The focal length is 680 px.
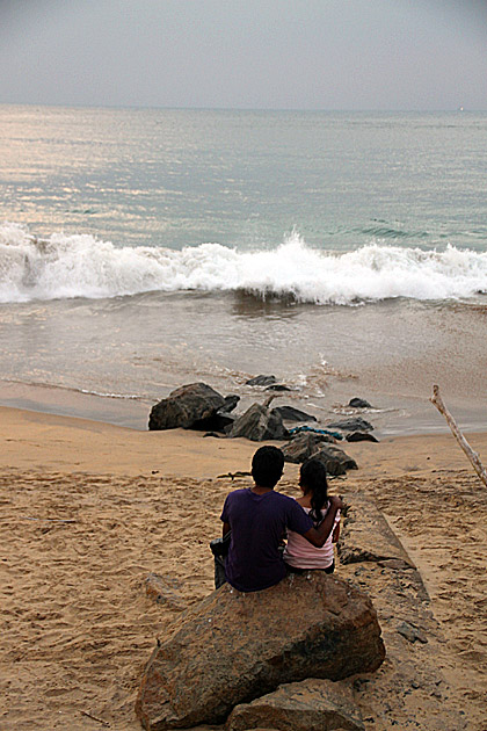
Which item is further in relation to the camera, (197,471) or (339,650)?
(197,471)

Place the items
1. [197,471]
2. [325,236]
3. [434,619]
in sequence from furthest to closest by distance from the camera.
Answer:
1. [325,236]
2. [197,471]
3. [434,619]

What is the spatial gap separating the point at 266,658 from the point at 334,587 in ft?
1.88

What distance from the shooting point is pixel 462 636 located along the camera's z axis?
165 inches

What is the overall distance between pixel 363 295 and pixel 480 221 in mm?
15262

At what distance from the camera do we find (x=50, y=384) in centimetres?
1131

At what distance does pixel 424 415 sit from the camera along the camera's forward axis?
10070mm

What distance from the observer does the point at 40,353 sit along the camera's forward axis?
13.0 metres

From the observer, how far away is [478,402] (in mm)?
10773

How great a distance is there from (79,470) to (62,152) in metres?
58.1

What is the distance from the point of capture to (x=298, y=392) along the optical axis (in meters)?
11.1

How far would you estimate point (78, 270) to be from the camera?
1961cm

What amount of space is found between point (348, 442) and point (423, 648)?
4.87 meters

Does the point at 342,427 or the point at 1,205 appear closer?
the point at 342,427

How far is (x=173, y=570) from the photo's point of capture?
208 inches

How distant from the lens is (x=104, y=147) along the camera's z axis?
68125 mm

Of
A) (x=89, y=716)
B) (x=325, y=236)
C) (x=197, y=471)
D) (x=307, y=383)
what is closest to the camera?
(x=89, y=716)

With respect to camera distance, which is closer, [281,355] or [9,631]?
[9,631]

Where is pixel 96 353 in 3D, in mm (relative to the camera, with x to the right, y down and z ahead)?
(-2824, -234, 13117)

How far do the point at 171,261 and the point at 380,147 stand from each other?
54121 mm

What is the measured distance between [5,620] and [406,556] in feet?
9.57

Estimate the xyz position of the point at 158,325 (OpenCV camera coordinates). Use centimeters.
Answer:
(-193, -91, 1547)

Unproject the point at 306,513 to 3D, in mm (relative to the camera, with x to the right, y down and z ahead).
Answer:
(358, 839, 3865)
